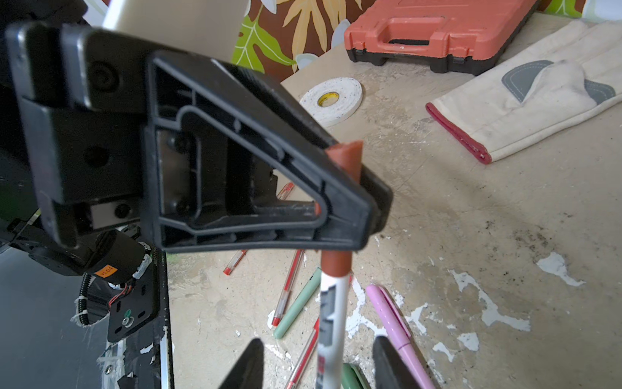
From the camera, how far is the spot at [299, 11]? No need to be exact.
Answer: 0.58 m
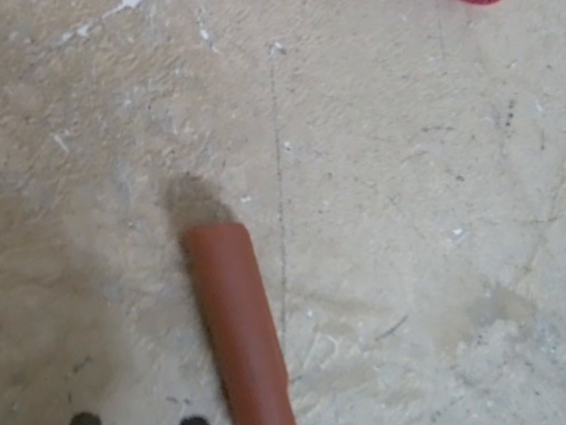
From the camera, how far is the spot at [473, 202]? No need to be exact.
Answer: 0.17 m
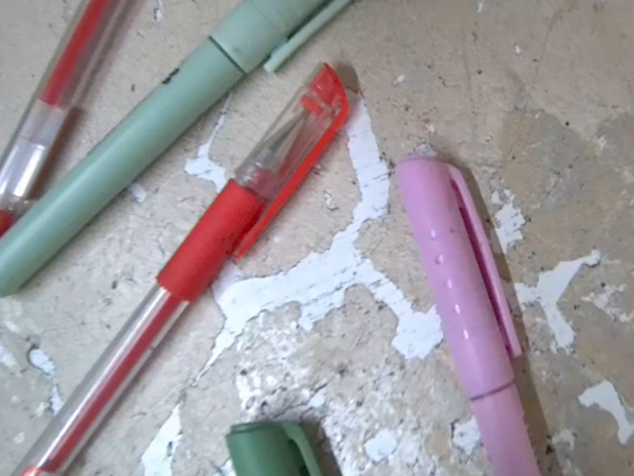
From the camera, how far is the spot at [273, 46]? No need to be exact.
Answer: 0.17 m
